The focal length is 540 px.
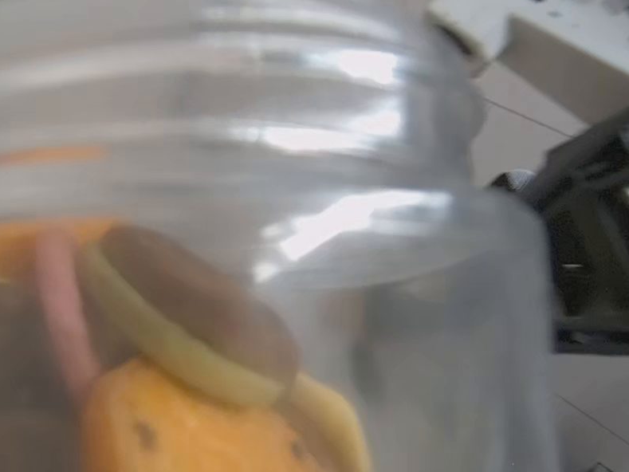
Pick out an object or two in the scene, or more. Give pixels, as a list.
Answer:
- clear plastic jar [170, 344]

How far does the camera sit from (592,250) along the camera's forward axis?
0.671 ft

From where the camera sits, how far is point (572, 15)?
22.7cm

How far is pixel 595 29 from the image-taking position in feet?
0.73

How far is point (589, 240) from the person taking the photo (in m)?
0.20
